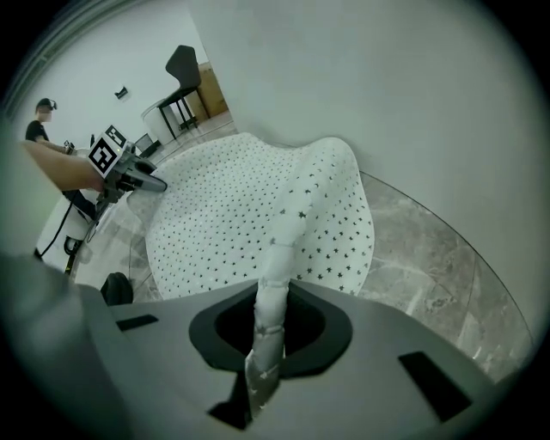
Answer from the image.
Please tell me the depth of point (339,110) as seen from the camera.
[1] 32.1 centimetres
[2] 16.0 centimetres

2

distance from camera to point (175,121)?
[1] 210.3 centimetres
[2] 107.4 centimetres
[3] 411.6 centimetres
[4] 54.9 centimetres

2

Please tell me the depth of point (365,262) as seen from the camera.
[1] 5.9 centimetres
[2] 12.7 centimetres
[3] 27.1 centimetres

2

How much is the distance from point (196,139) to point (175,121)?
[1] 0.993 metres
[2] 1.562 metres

1

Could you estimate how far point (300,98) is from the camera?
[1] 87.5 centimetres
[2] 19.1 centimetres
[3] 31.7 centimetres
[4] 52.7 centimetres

2

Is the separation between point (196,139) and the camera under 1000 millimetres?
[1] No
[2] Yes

2

